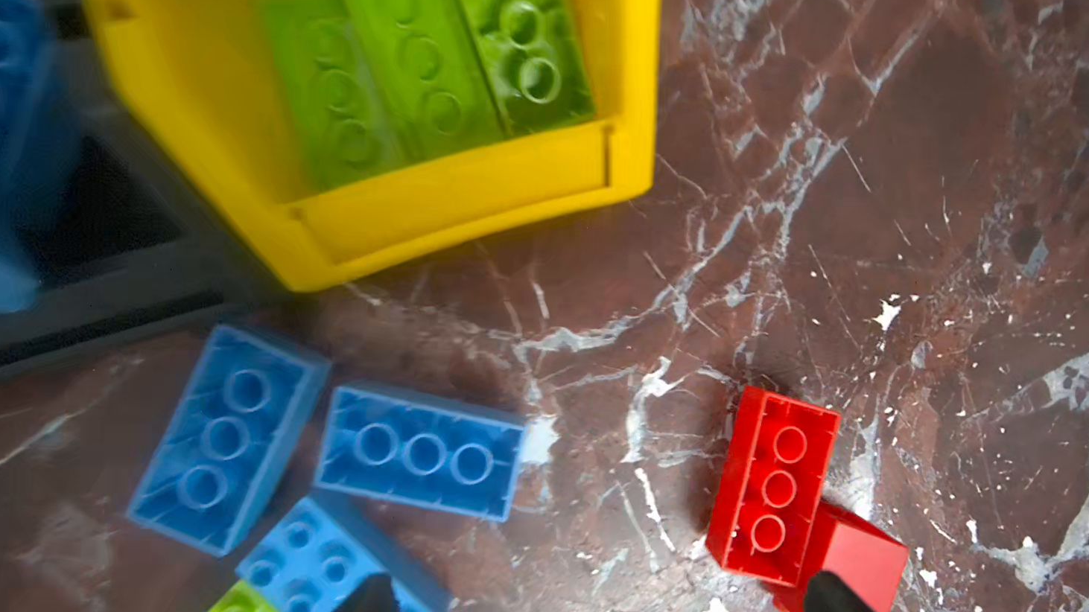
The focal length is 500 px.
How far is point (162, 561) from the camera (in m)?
0.180
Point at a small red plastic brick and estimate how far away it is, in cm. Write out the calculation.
Pixel: (780, 448)
Opposite edges: (723, 474), (820, 499)
Size in pixels = √((820 - 723)² + (499 - 474)²) = 100 px
True size ≈ 3.7 cm
Distance from the camera = focal length · true size / size in pixels = 500 · 3.7 / 100 = 18.5 cm
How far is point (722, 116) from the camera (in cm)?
20.5
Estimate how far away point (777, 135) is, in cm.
20.9
